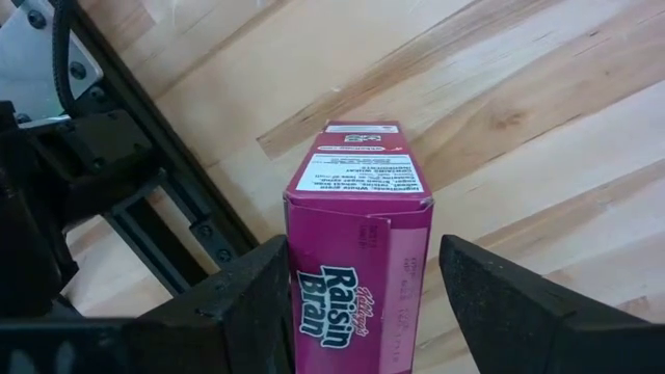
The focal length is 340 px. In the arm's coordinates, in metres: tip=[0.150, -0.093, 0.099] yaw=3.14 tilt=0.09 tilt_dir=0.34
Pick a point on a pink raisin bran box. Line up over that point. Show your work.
Pink raisin bran box: at (358, 222)
Where the gripper would land: (366, 248)
Offset right in the picture ≈ -0.003 m
Offset up in the picture ≈ 0.017 m
Picture right, in the arm's axes = (cos(yaw), sin(yaw)) = (cos(3.14), sin(3.14)) = (-1.000, 0.002)
Picture up, in the arm's axes = (-sin(yaw), cos(yaw)) = (-0.002, -1.000)
Move = offset right × picture right + offset up × picture up = -0.003 × (-1.000, 0.002) + 0.017 × (-0.002, -1.000) = (0.003, -0.017) m
Target = tip + move = (0.150, -0.093) + (0.003, -0.017) = (0.153, -0.110) m
Distance to move = √(0.003² + (-0.017)²) = 0.017 m
Lined up before the move (within 0.02 m)? 0.017 < 0.02, so yes
